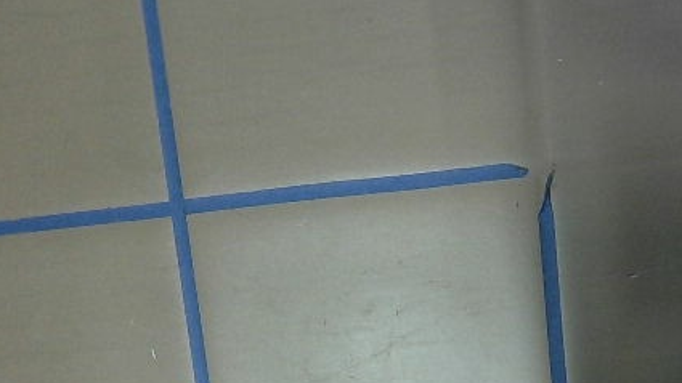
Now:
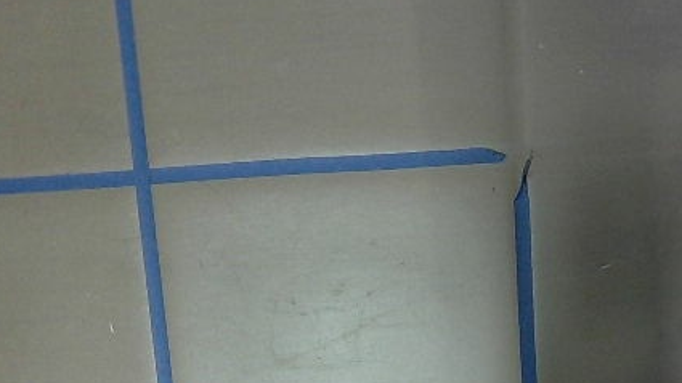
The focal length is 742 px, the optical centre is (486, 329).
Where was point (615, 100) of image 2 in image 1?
[636, 109]
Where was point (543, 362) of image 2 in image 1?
[573, 375]
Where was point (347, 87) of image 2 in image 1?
[370, 110]
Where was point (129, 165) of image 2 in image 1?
[164, 197]
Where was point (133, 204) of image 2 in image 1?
[170, 234]
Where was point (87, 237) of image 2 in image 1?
[128, 268]
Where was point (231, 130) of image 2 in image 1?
[260, 158]
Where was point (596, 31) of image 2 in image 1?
[614, 41]
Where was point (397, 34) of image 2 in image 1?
[416, 56]
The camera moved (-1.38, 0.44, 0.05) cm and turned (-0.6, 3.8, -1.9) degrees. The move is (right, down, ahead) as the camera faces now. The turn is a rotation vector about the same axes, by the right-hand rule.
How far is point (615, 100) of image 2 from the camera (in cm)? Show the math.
In image 1: (636, 109)
Lens distortion: small
With the camera's turn undone = (636, 109) rotated by (0.6, -3.8, 1.9) degrees = (593, 107)
Parallax in x = 593 - 615 = -22 px
Pixels from centre = 593 - 486 = 107 px
Depth = (focal length * move right - pixels from centre * move ahead) / parallax = (742 * (-1.38) - 107 * 0.05) / (-22) = (-1023.96 - 5.35) / (-22) = -1029.31 / (-22) = 46.8 cm
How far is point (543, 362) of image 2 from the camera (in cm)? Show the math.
In image 1: (573, 375)
Lens distortion: small
With the camera's turn undone = (573, 375) rotated by (0.6, -3.8, 1.9) degrees = (522, 369)
Parallax in x = 522 - 543 = -21 px
Pixels from centre = 522 - 486 = 36 px
Depth = (focal length * move right - pixels from centre * move ahead) / parallax = (742 * (-1.38) - 36 * 0.05) / (-21) = (-1023.96 - 1.8) / (-21) = -1025.76 / (-21) = 48.8 cm
